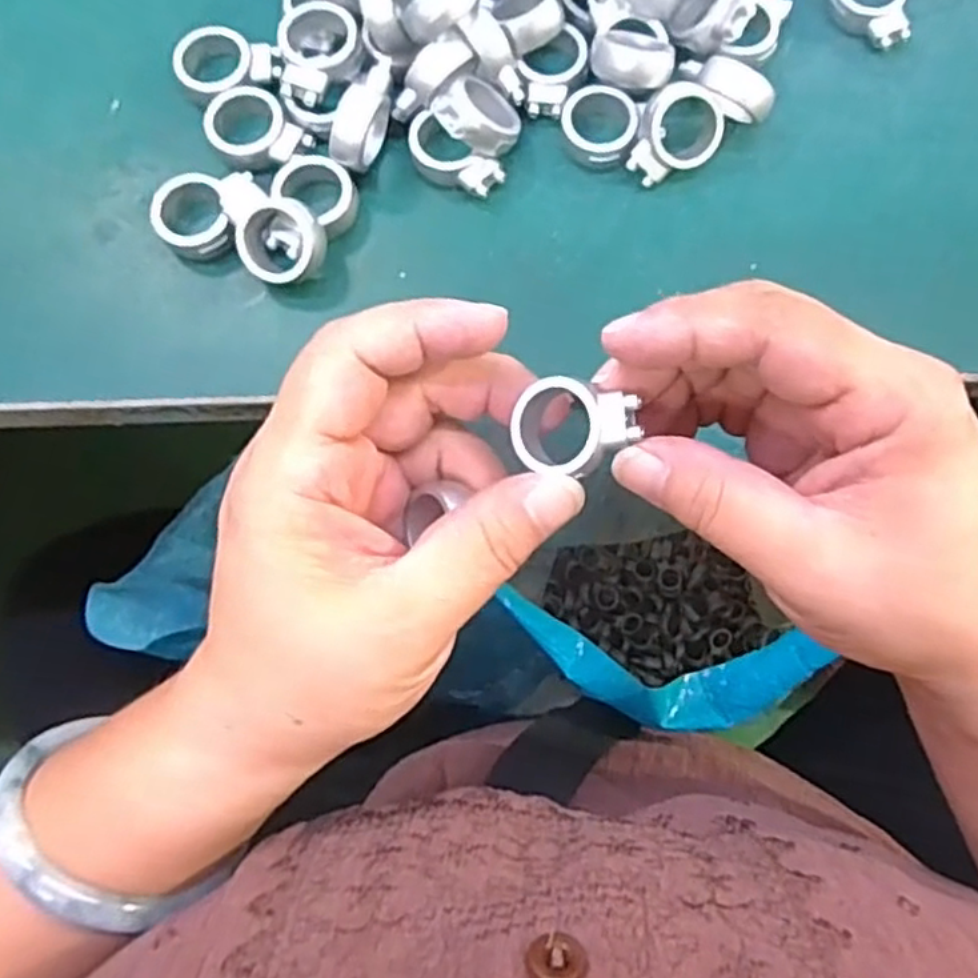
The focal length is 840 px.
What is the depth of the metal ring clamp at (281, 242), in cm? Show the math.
Edge pixels: (235, 242), (327, 242)
Physical size ≈ 2.9 cm
Size in pixels = 327 - 235 = 92 px
Depth = focal length * physical size / size in pixels = 840 * 2.9 / 92 = 26.5 cm
